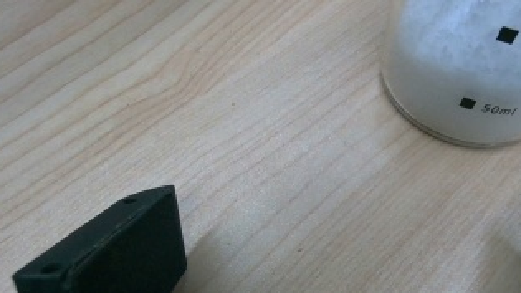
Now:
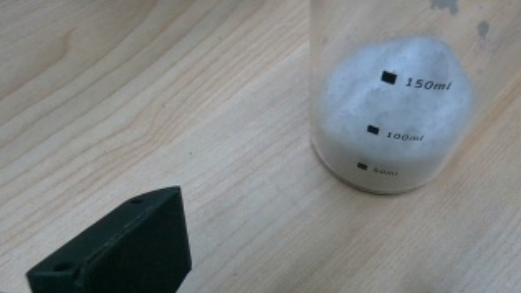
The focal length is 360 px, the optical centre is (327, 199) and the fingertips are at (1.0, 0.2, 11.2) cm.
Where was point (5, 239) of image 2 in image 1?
[7, 209]
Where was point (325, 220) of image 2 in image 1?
[409, 181]
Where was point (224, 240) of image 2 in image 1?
[282, 208]
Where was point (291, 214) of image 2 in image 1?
[366, 174]
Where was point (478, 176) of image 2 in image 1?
out of view
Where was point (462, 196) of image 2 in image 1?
out of view
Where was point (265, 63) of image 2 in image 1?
[318, 2]
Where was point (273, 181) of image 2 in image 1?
[339, 134]
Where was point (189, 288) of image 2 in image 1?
[241, 268]
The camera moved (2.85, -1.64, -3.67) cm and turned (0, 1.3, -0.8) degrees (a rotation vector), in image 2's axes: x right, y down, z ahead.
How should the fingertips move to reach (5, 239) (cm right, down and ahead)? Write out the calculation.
Match in image 1: (7, 209)
Lens distortion: small
With the camera's turn undone = (7, 209) rotated by (0, -1.3, 0.8) degrees = (-8, 205)
Disparity in y = 205 - 239 = -34 px
Pixels from centre = 205 - 199 = 6 px
Depth = (focal length × move down - pixels from centre × move ahead) / disparity = (360 × (-1.64) - 6 × (-3.67)) / (-34) = (-590.4 - (-22.02)) / (-34) = -568.38 / (-34) = 16.7 cm
Right of the camera ≈ -15.1 cm
Down from the camera ≈ 1.9 cm
From the fingertips = (right, down, depth) - fingertips = (-15.1, 1.9, 16.7) - (1.0, 0.2, 11.2) = (-16.1, 1.7, 5.5) cm
If I closed now, would that point be between the fingertips? no
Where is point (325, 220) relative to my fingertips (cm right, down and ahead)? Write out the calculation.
Match in image 1: (409, 181)
Lens distortion: small
With the camera's turn undone = (409, 181) rotated by (0, -1.3, 0.8) degrees = (401, 182)
Disparity in x = 401 - 325 = 76 px
Pixels from centre = 401 - 327 = 74 px
Depth = (focal length × move right - pixels from centre × move ahead) / disparity = (360 × 2.85 - 74 × (-3.67)) / 76 = (1026 - (-271.58)) / 76 = 1297.58 / 76 = 17.1 cm
Right of the camera = (x - centre x) × depth / focal length = (325 - 327) × 17.1 / 360 = -0.1 cm
Down from the camera = (y - centre y) × depth / focal length = (220 - 199) × 17.1 / 360 = 1.0 cm
From the fingertips = (right, down, depth) - fingertips = (-0.1, 1.0, 17.1) - (1.0, 0.2, 11.2) = (-1.1, 0.8, 5.9) cm
If I closed now, would that point be between the fingertips? no
